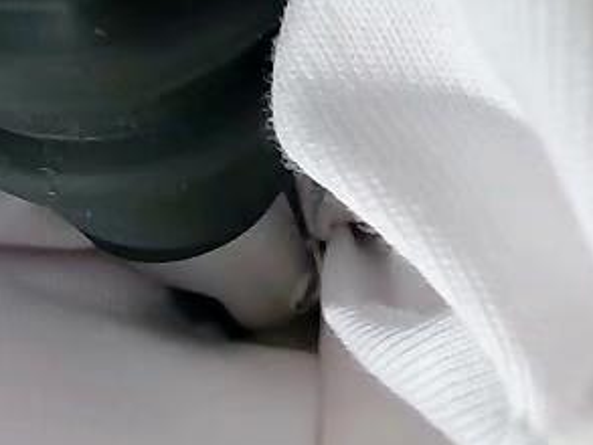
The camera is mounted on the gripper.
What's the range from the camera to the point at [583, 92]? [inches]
2.1 in
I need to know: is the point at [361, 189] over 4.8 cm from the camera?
Yes
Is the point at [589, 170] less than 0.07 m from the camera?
Yes
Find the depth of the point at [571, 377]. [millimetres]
62 mm
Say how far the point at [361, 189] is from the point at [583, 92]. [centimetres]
2.2 cm
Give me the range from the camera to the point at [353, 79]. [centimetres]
6.1 cm
